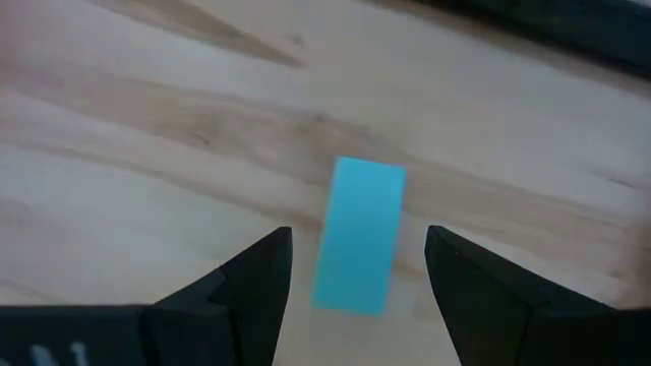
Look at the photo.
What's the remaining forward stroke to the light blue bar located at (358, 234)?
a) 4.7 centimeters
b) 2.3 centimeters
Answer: b) 2.3 centimeters
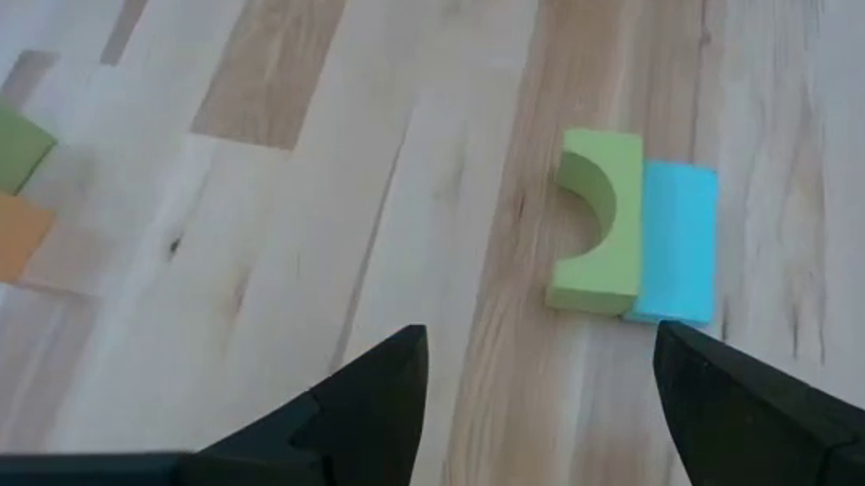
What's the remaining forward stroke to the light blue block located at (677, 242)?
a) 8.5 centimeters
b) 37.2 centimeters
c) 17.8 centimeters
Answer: a) 8.5 centimeters
